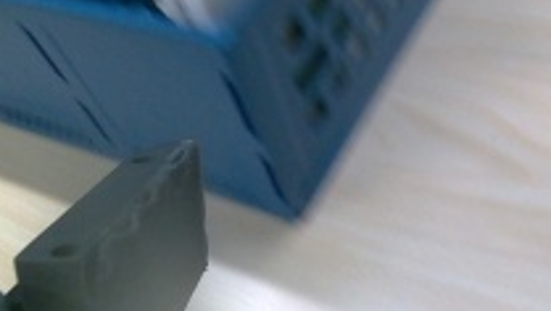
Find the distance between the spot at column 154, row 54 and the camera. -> 17.4 cm.
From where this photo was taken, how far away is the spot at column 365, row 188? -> 21.8 cm.
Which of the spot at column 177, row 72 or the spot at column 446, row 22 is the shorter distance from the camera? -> The spot at column 177, row 72.
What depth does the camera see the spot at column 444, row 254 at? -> 19.3 cm.
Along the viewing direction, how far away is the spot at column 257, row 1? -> 16.3 cm.
